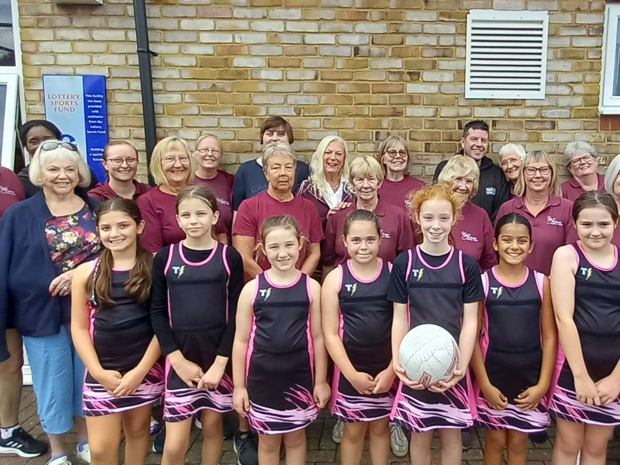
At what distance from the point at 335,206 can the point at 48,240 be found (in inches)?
67.1

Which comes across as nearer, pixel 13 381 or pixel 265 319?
pixel 265 319

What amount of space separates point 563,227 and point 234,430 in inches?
104

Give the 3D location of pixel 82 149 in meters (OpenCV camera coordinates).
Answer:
(-1.86, -0.69, 4.44)

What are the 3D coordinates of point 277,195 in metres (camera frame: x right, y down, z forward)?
(-0.20, -0.24, 3.33)

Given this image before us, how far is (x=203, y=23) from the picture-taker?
426 cm

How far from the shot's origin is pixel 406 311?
255 cm

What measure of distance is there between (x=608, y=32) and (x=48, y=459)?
5336 mm

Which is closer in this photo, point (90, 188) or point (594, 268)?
point (594, 268)

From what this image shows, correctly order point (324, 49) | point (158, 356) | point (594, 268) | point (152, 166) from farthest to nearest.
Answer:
point (324, 49) → point (152, 166) → point (158, 356) → point (594, 268)

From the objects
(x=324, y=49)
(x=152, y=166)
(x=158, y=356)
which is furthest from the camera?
(x=324, y=49)

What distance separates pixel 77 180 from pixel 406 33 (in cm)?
271

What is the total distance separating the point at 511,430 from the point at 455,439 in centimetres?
31

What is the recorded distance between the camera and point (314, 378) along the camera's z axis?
8.88ft

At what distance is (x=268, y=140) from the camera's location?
3979mm

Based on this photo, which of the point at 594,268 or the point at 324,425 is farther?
the point at 324,425

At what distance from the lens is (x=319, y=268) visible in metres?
3.52

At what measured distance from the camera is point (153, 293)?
2.78m

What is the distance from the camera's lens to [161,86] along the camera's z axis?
4.37 metres

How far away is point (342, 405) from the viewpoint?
271 cm

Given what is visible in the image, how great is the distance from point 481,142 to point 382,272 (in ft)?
5.61

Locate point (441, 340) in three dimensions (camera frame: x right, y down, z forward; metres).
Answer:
(0.62, 0.50, 2.28)

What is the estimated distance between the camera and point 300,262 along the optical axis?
10.7 feet
